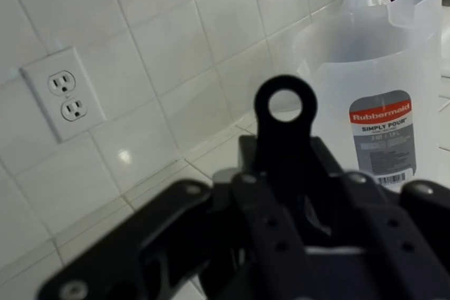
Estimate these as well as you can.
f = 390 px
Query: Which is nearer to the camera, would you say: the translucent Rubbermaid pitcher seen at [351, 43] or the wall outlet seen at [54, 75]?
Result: the translucent Rubbermaid pitcher
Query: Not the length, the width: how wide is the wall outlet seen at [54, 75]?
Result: ~0.068 m
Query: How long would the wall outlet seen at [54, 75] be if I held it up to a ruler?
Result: ~0.111 m
